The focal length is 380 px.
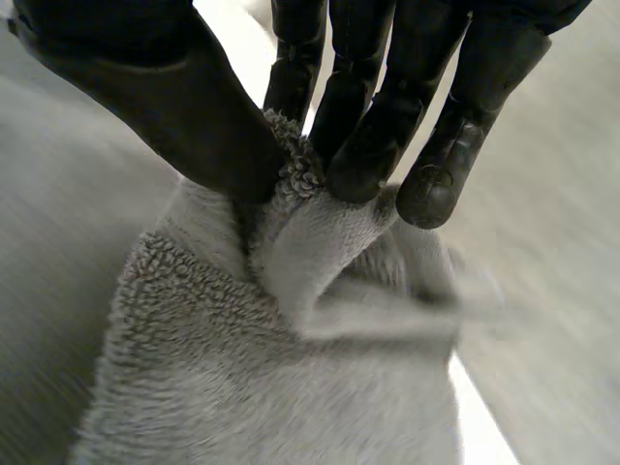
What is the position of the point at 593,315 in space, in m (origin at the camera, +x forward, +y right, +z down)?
(0.481, 0.365, 0.110)

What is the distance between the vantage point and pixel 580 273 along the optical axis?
491 millimetres

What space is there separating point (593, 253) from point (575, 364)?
146mm

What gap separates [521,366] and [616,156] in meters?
0.30

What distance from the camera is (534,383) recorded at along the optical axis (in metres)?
0.51

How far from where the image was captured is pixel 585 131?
19.59 inches

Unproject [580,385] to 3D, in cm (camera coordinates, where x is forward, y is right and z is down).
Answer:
(48.4, 35.1, 20.0)

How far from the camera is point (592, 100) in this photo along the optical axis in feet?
1.62

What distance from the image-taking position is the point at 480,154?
0.57 meters

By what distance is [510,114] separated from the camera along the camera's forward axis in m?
0.55

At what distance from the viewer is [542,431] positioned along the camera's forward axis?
1.655 ft

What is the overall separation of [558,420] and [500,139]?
15.39 inches

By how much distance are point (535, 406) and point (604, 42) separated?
0.49 m

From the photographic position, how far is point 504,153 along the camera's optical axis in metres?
0.55

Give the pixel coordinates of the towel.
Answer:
[292,242]
